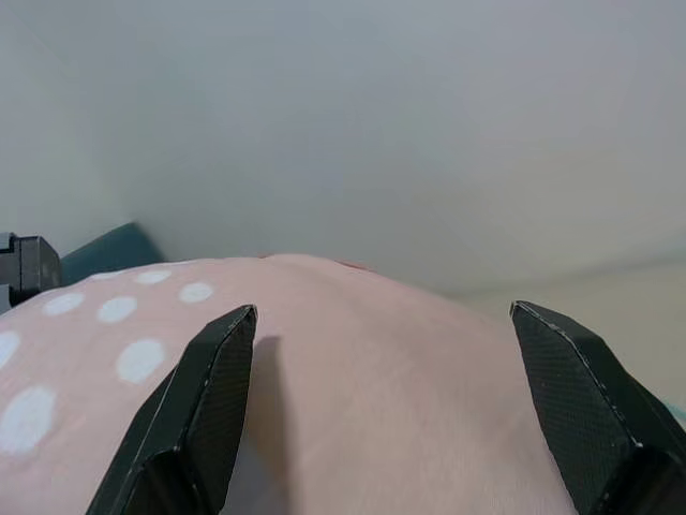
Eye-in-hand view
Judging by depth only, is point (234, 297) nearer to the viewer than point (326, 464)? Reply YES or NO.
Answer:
NO
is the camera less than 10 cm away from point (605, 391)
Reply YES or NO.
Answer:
YES
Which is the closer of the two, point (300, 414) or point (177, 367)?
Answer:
point (177, 367)
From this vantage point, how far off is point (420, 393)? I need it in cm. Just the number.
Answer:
11.5
